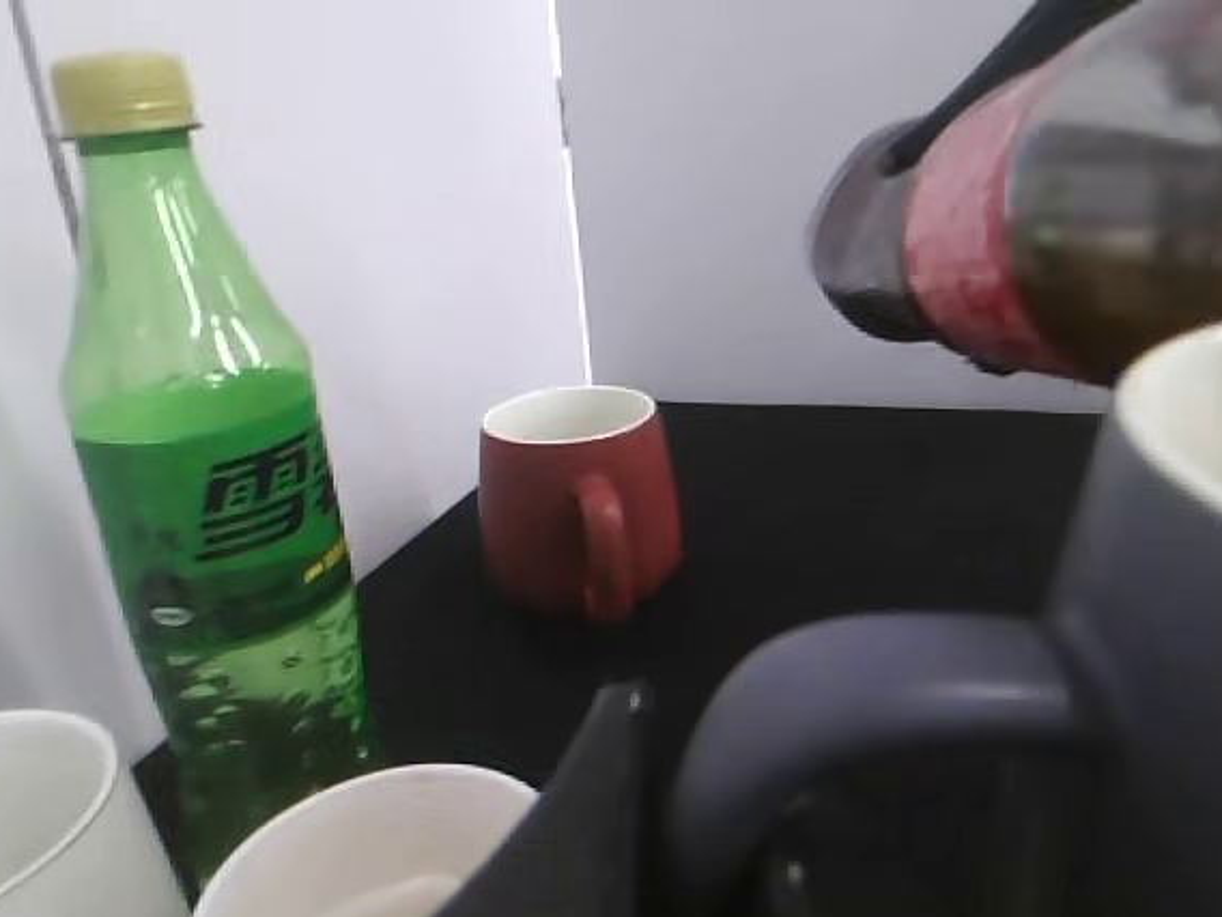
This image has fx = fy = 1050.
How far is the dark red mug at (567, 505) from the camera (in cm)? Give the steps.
Real size ≈ 8.6 cm
Edge pixels: (480, 511), (677, 498)
Size in the image = √((677 - 480)² + (511 - 498)²) = 197 px
Depth = focal length × real size / size in the image = 1050 × 8.6 / 197 = 45.8 cm
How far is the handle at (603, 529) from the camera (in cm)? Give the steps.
Real size ≈ 6.0 cm
Edge pixels: (599, 473), (611, 621)
Size in the image = √((611 - 599)² + (621 - 473)²) = 148 px
Depth = focal length × real size / size in the image = 1050 × 6.0 / 148 = 42.6 cm
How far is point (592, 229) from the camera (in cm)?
68.5
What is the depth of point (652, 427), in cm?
45.4
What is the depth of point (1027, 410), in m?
0.645
